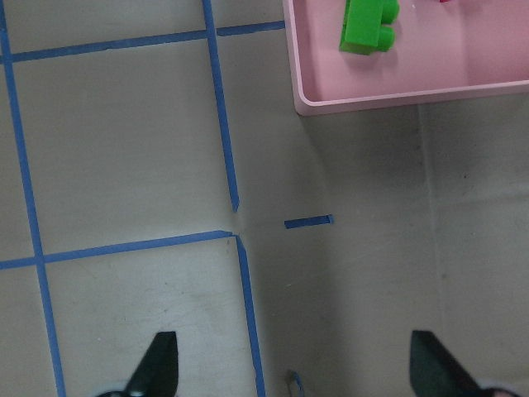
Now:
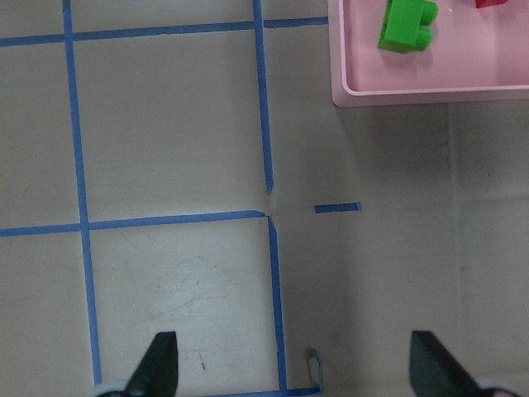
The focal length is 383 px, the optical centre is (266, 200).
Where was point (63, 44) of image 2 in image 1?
[2, 66]
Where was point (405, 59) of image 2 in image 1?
[369, 61]
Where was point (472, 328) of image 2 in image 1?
[457, 338]
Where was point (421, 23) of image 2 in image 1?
[383, 22]
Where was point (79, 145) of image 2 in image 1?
[28, 173]
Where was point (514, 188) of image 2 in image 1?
[492, 188]
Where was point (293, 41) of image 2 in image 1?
[249, 49]
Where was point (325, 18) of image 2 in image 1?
[281, 22]
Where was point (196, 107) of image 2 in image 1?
[151, 125]
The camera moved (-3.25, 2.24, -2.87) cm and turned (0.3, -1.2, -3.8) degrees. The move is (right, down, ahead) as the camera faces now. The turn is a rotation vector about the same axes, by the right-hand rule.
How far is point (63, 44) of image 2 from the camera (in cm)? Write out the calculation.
Match in image 1: (2, 66)
Lens distortion: small
With the camera's turn undone = (2, 66) rotated by (-0.3, 1.2, 3.8) degrees = (23, 53)
Shift in x = 23 − 63 = -40 px
Pixels from centre = 23 − 266 = -243 px
Depth = (focal length × move right − pixels from centre × move ahead) / shift = (383 × (-3.25) − (-243) × (-2.87)) / (-40) = (-1244.75 − 697.41) / (-40) = -1942.16 / (-40) = 48.6 cm
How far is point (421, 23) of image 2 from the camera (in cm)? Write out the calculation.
Match in image 1: (383, 22)
Lens distortion: small
With the camera's turn undone = (383, 22) rotated by (-0.3, 1.2, 3.8) degrees = (403, 32)
Shift in x = 403 − 421 = -18 px
Pixels from centre = 403 − 266 = 137 px
Depth = (focal length × move right − pixels from centre × move ahead) / shift = (383 × (-3.25) − 137 × (-2.87)) / (-18) = (-1244.75 − (-393.19)) / (-18) = -851.56 / (-18) = 47.3 cm
